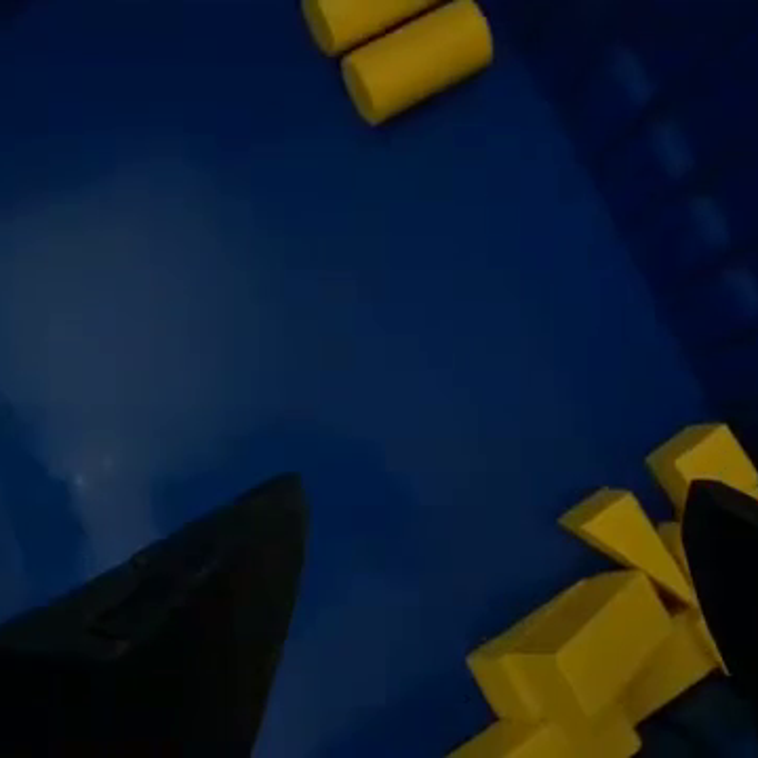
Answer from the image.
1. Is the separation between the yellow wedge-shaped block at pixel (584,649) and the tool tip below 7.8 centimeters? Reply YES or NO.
NO
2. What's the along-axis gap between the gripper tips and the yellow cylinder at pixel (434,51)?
21.2 centimeters
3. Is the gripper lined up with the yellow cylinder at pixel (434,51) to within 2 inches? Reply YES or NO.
NO
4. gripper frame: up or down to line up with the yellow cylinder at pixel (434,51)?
up
